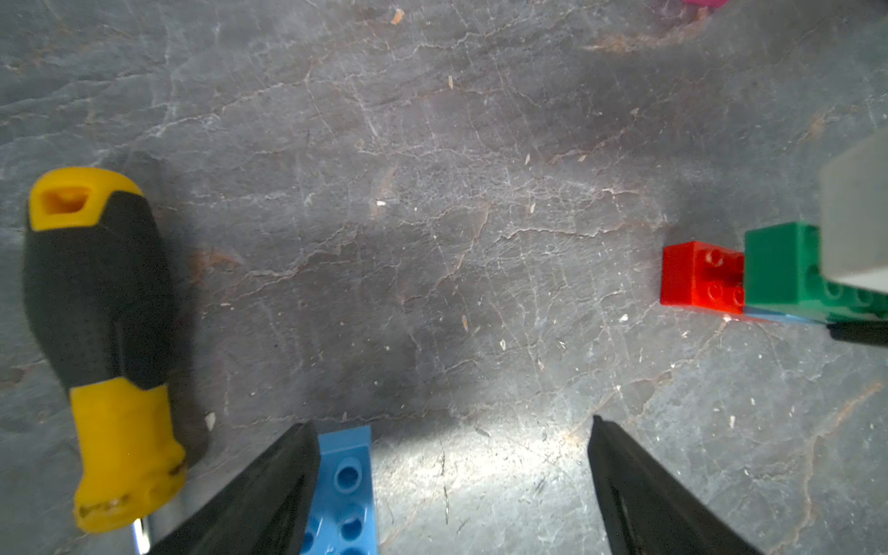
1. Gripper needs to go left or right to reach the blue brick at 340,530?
left
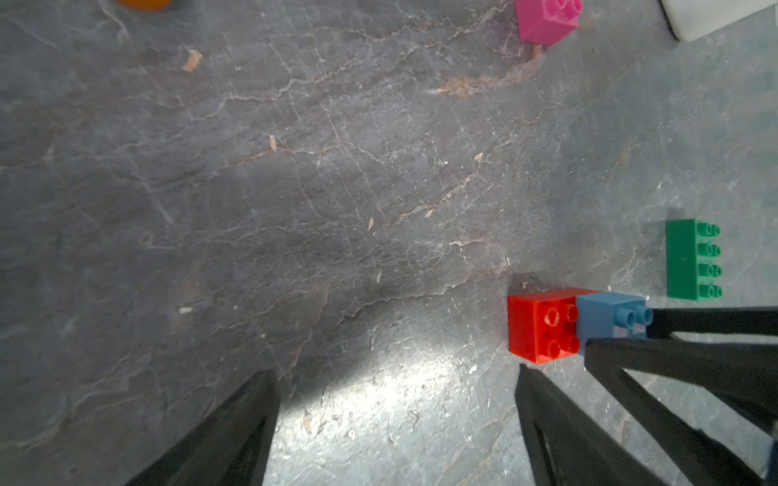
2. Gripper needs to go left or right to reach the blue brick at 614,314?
right
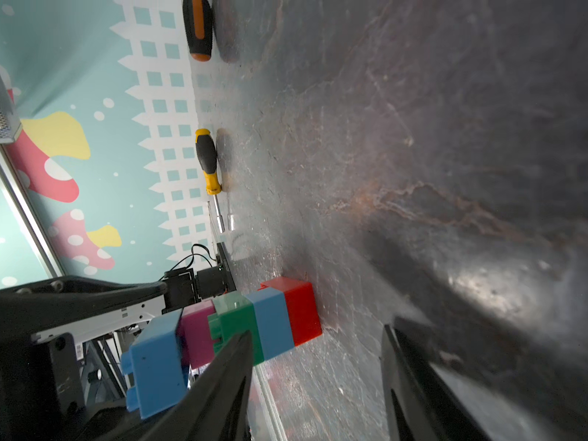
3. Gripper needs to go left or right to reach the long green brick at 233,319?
left
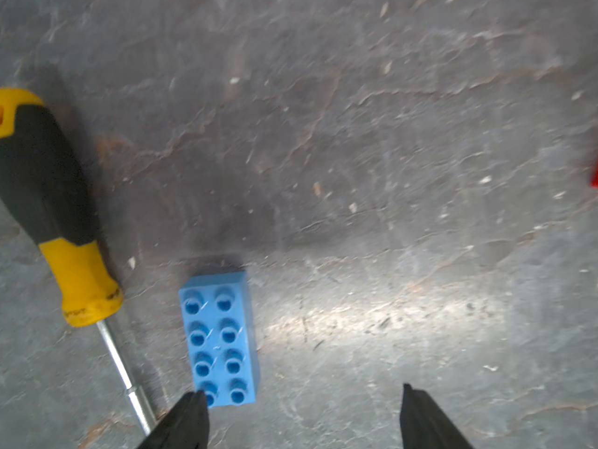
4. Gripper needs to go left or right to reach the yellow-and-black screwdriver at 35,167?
left
